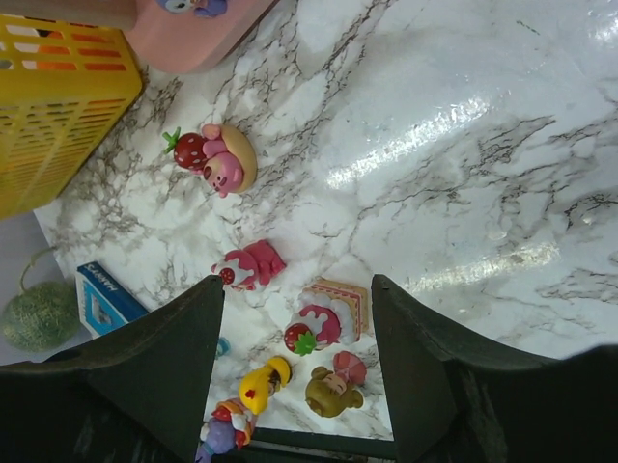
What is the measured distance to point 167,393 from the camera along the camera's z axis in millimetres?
89

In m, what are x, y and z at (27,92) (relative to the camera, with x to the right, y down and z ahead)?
(-0.226, -0.113, 0.298)

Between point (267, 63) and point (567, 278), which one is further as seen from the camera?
point (267, 63)

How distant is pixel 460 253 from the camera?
0.247 meters

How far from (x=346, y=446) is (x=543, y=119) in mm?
340

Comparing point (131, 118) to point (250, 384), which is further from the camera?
point (131, 118)

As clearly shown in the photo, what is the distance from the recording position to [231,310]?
421 millimetres

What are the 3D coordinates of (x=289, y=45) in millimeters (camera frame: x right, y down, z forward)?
(-17, -139, 278)

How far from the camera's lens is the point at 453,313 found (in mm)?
263

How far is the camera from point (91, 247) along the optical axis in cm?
60.3

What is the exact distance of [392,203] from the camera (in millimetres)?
266

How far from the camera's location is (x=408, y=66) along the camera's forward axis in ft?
0.762

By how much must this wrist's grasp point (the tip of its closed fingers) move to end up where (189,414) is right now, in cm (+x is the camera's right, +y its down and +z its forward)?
(-2.8, 3.1, -4.4)

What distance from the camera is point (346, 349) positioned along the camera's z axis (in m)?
0.334

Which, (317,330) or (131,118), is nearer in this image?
(317,330)

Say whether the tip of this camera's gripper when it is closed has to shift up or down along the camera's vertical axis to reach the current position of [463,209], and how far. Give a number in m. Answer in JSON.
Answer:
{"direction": "up", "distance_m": 0.035}

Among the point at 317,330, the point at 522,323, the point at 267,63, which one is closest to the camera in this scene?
the point at 522,323

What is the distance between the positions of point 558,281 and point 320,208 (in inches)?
6.66

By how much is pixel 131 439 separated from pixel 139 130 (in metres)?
0.417

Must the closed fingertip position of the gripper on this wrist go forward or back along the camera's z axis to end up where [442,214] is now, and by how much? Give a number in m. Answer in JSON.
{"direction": "forward", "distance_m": 0.098}

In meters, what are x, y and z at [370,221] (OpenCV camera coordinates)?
(0.043, -0.009, 0.281)

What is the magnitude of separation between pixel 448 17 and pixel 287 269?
0.229 m

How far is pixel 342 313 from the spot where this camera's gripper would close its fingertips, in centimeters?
14.3

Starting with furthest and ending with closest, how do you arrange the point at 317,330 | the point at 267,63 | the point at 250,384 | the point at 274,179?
the point at 250,384 > the point at 274,179 > the point at 267,63 > the point at 317,330

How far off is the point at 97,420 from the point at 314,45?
0.265 m

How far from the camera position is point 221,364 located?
0.468 m

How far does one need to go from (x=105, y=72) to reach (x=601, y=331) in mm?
435
